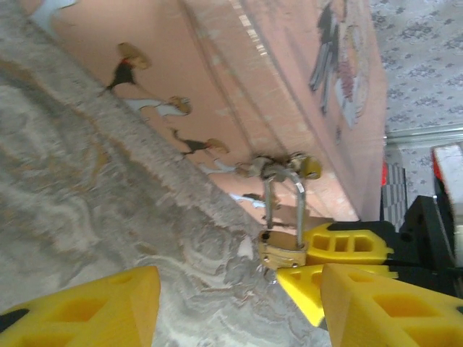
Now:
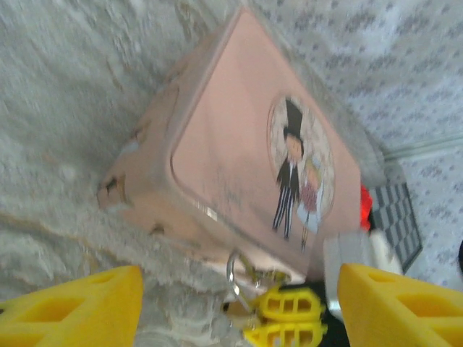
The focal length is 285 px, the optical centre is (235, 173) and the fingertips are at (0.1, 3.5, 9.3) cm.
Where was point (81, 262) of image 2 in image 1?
[86, 148]
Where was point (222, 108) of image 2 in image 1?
out of view
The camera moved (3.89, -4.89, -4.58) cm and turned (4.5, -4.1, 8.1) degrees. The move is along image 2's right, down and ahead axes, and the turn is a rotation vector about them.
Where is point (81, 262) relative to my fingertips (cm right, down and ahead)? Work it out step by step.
Match in image 1: (86, 148)
Lens distortion: small
Corrected for the turn = (86, 148) rotated by (-4.5, 4.1, -8.1) degrees = (111, 190)
Parallax in y = 190 - 262 = -72 px
Pixels from centre = 190 - 173 = 17 px
Depth = (focal length * move down - pixels from centre * move ahead) / parallax = (285 * (-4.89) - 17 * (-4.58)) / (-72) = (-1393.65 - (-77.86)) / (-72) = -1315.79 / (-72) = 18.3 cm
Right of the camera = (x - centre x) * depth / focal length = (81 - 235) * 18.3 / 285 = -9.9 cm
Down from the camera = (y - centre y) * depth / focal length = (262 - 173) * 18.3 / 285 = 5.7 cm
From the fingertips = (right, down, depth) - fingertips = (-9.9, 5.7, 18.3) - (0.1, 3.5, 9.3) = (-10.0, 2.2, 9.0) cm
Between the fingers? no
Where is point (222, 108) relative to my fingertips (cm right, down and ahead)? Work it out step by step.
Match in image 1: out of view, so can't triangulate
Depth by eye: about 17.9 cm
Right of the camera = (x - centre x) * depth / focal length = (222 - 235) * 17.9 / 285 = -0.8 cm
Down from the camera = (y - centre y) * depth / focal length = (108 - 173) * 17.9 / 285 = -4.1 cm
From the fingertips = (right, down, depth) - fingertips = (-0.8, -4.1, 17.9) - (0.1, 3.5, 9.3) = (-0.9, -7.6, 8.6) cm
Between the fingers? no
